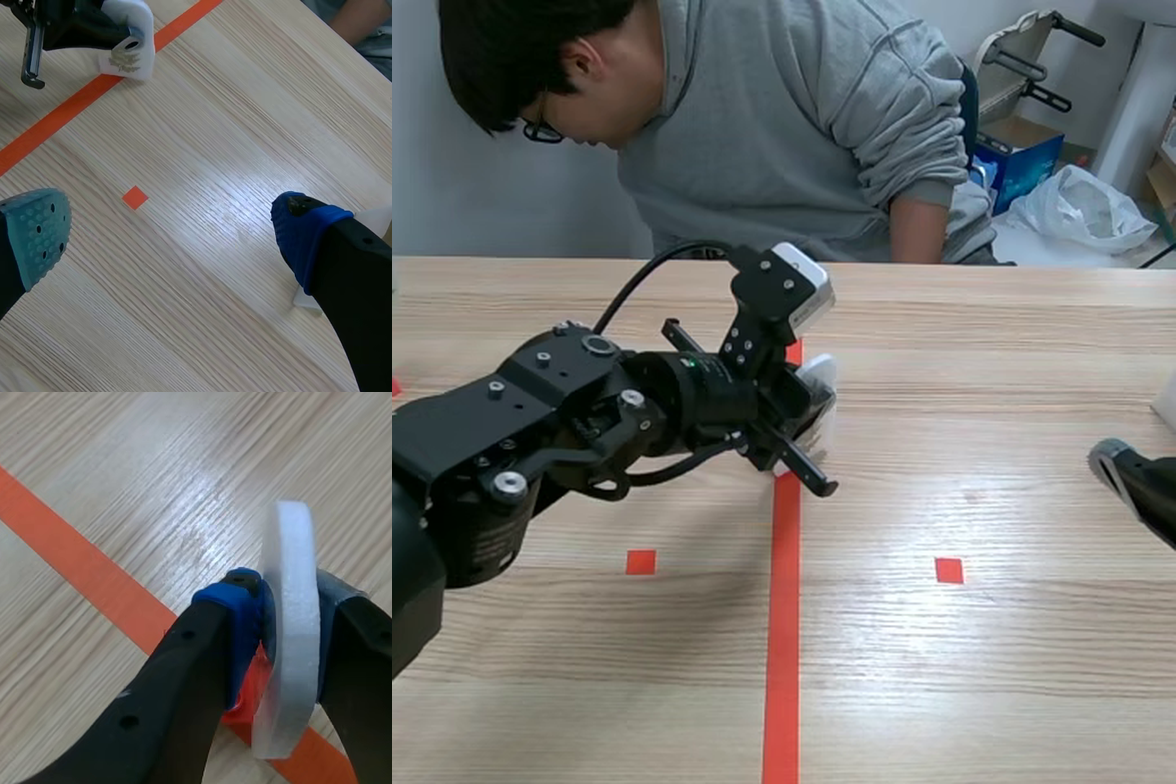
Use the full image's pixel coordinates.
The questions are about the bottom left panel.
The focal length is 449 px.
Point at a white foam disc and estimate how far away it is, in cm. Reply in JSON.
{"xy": [285, 554], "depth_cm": 10.2}
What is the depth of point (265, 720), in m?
0.114
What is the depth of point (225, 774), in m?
0.168
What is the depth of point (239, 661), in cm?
11.4
